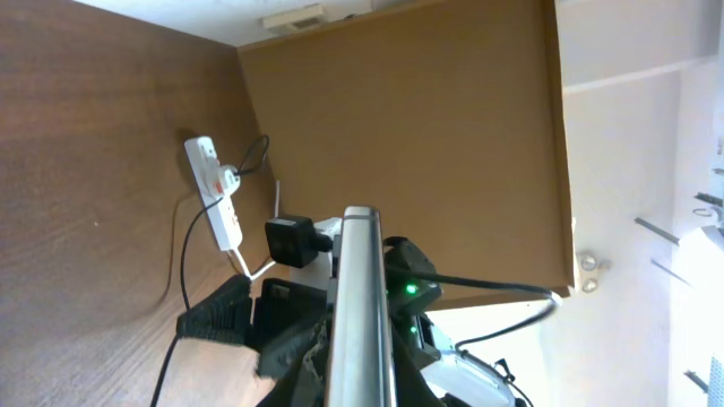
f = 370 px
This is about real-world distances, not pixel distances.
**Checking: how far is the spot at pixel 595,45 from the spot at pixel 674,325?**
Somewhere around 2.26 m.

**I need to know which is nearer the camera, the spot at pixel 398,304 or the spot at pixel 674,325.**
The spot at pixel 398,304, by the look of it.

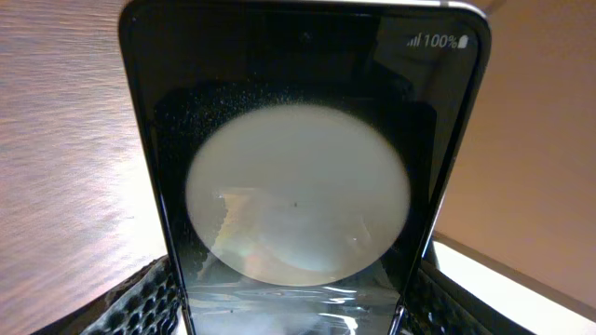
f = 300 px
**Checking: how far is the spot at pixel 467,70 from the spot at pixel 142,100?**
Somewhere around 0.07 m.

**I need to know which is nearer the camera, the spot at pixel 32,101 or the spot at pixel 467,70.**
The spot at pixel 467,70, by the look of it.

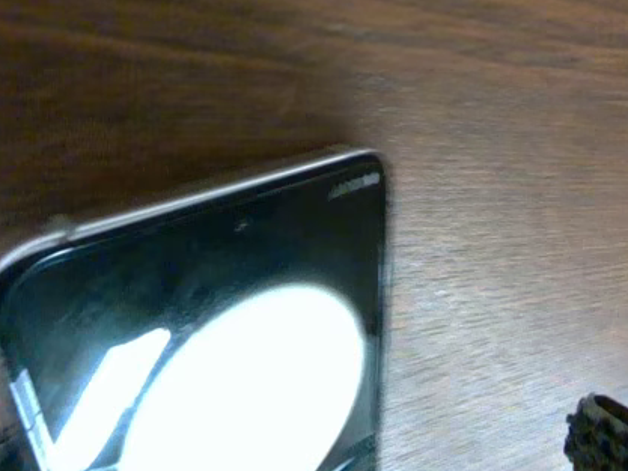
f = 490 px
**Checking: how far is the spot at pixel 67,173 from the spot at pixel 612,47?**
Somewhere around 0.13 m.

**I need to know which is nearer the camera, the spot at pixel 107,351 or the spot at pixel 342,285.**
The spot at pixel 107,351, by the look of it.

